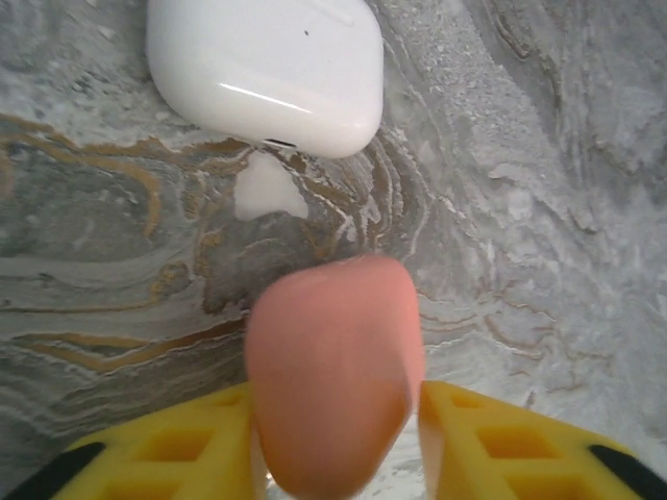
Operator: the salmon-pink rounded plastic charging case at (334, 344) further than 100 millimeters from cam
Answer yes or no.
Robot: no
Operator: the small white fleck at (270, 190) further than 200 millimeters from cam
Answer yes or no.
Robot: no
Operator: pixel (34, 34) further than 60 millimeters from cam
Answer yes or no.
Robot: yes
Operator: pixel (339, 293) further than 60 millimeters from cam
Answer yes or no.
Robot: yes
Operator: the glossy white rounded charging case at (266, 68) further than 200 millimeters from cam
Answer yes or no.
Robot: no
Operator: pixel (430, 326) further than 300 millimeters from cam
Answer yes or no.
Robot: no
